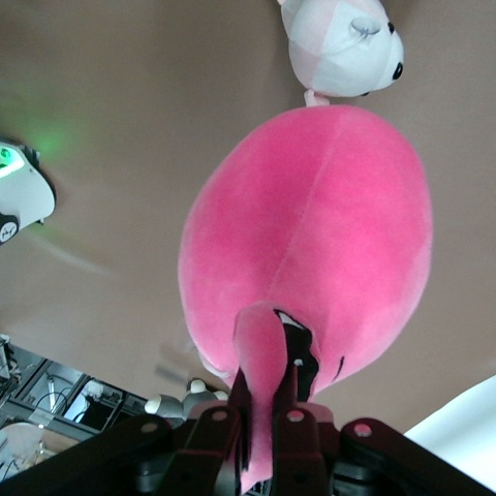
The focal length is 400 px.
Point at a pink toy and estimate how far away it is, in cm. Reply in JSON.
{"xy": [308, 226], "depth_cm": 18.4}
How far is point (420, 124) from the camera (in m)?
0.541
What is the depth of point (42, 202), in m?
0.740
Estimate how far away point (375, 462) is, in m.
0.100
